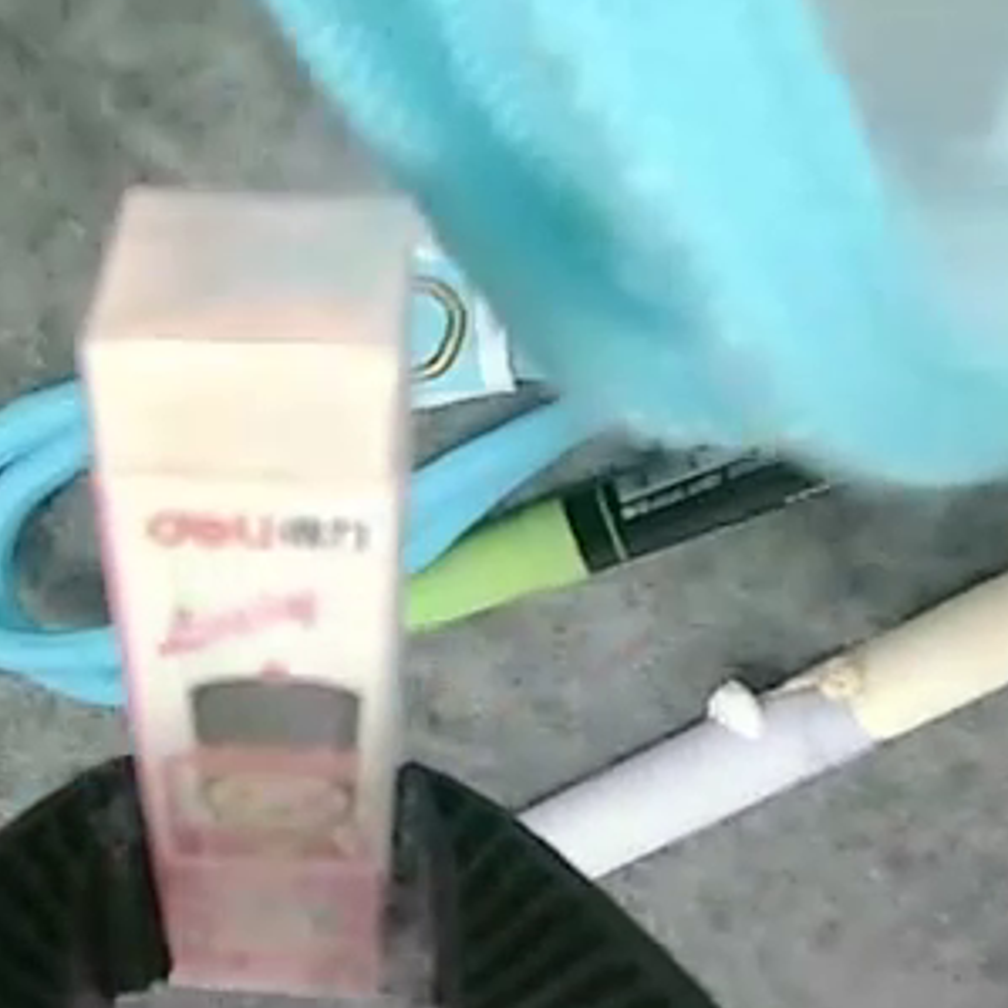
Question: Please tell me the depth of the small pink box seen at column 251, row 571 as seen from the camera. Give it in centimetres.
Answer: Its depth is about 10.1 cm.

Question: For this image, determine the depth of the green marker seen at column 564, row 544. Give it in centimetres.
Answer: The camera is 18.2 cm from the green marker seen at column 564, row 544.

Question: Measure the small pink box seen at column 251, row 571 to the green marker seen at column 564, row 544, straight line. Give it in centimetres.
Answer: Around 8.7 cm.

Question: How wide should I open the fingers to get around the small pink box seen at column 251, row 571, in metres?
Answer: Just about 0.020 m.

